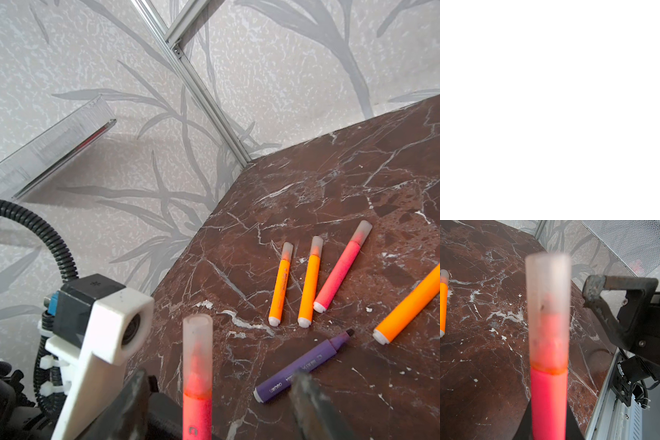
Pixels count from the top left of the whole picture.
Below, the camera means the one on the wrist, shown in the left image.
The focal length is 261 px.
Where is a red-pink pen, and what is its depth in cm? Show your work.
Pixel: (196, 419)
Opposite edges: (182, 387), (211, 387)
Apparent size = 211 - 182 = 29 px
Physical size ≈ 1.5 cm
Depth = focal length × physical size / apparent size = 261 × 1.5 / 29 = 13.5 cm
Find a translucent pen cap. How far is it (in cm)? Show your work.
Pixel: (197, 346)
Opposite edges: (182, 356), (211, 356)
Apparent size = 211 - 182 = 29 px
Physical size ≈ 1.5 cm
Depth = focal length × physical size / apparent size = 261 × 1.5 / 29 = 13.5 cm
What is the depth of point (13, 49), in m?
0.546
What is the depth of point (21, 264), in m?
0.549
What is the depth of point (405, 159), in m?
0.397
